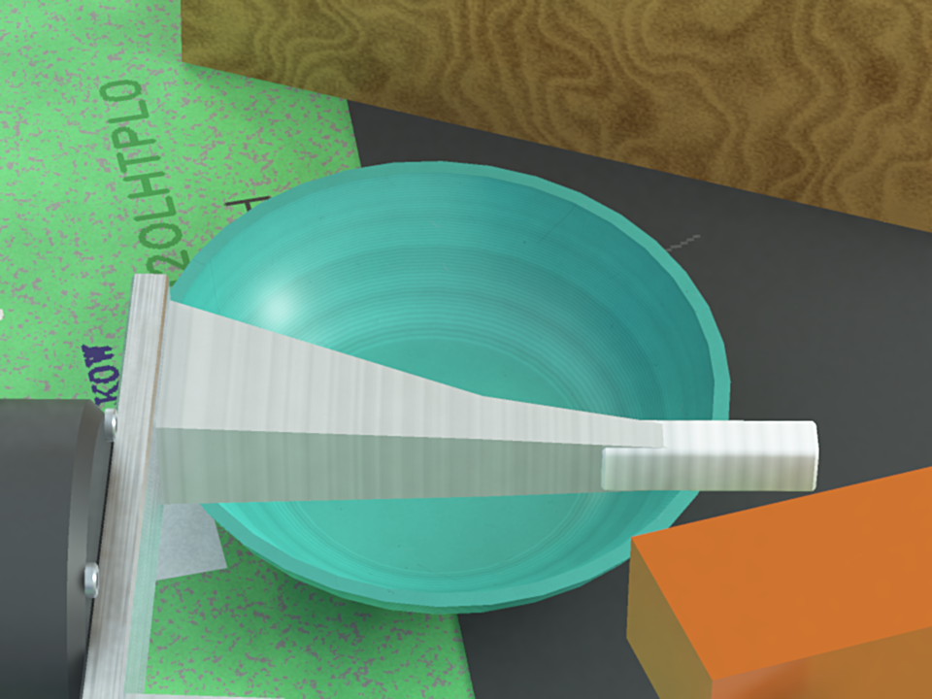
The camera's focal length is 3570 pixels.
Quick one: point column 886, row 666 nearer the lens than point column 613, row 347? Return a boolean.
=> True
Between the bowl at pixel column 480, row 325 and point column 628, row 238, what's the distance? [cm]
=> Straight line: 3.6 cm.
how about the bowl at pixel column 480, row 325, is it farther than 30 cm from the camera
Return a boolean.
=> True
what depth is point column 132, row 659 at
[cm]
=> Looks like 51.3 cm.
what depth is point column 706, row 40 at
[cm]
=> About 72.0 cm from the camera.
